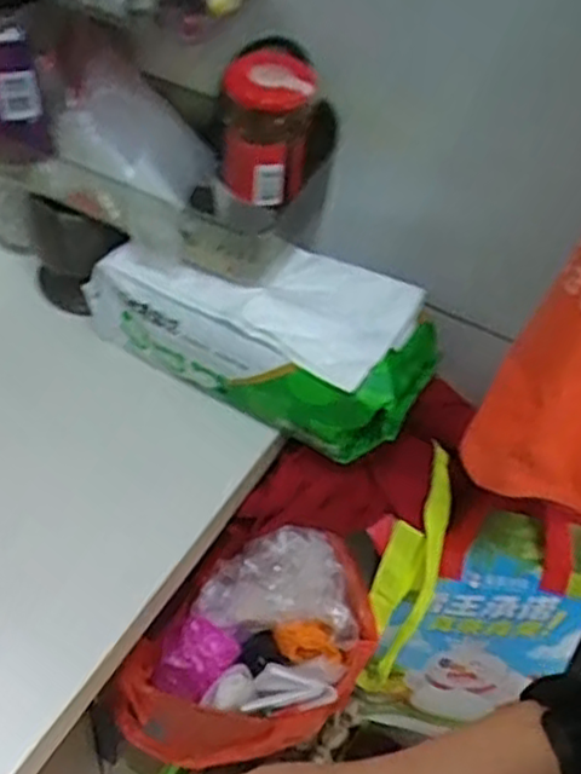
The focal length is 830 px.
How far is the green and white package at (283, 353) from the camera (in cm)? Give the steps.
Edge pixels: (120, 245), (417, 400)
Real size ≈ 28.4 cm
Apparent size = √((417 − 120)² + (400 − 245)²) = 335 px
Distance from the camera = focal length × real size ÷ apparent size = 830 × 28.4 ÷ 335 = 70.4 cm
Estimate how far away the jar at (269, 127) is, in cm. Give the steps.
Edge pixels: (272, 45), (259, 207)
Real size ≈ 12.6 cm
Apparent size = √((272 − 259)² + (207 − 45)²) = 163 px
Distance from the camera = focal length × real size ÷ apparent size = 830 × 12.6 ÷ 163 = 64.2 cm
